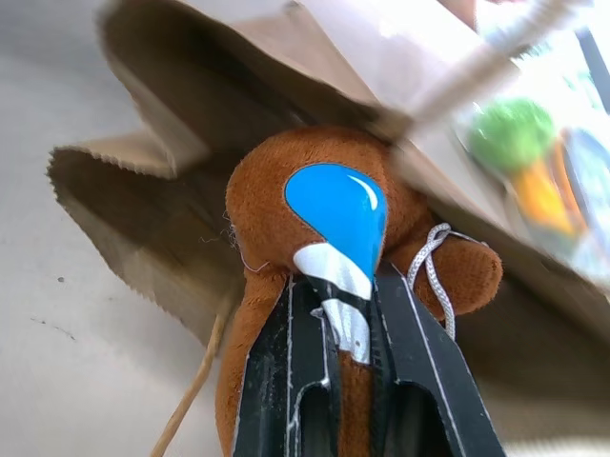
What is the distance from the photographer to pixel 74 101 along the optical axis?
0.18 m

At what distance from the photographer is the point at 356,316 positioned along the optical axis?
0.221 ft

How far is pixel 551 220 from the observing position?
34.2 centimetres

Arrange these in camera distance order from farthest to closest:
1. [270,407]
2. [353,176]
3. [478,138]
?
[478,138]
[353,176]
[270,407]

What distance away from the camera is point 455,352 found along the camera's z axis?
0.207 ft

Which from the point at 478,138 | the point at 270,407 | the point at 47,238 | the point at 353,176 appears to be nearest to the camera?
the point at 270,407

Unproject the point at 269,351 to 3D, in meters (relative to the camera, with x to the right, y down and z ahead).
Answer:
(-0.005, 0.021, 0.063)

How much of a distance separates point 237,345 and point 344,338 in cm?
2.9

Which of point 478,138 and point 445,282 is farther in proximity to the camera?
point 478,138

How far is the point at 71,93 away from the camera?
0.18 meters

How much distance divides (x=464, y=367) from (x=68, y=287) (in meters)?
0.14

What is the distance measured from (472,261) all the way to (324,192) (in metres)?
0.04

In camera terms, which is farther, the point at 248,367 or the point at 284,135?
the point at 284,135

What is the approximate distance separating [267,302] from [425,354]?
37mm

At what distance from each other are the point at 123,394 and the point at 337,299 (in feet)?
0.36

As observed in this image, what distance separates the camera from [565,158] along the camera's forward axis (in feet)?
1.10

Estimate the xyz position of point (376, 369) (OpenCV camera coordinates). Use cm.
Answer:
(1.3, 2.3, 6.2)

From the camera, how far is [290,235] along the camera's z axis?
7.9 cm

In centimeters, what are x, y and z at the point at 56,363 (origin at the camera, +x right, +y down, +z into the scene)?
(-8.7, 4.8, 13.2)

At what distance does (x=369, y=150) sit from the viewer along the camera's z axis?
9.7 cm

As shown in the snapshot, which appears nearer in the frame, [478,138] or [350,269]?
[350,269]

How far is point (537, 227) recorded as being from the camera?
1.159ft
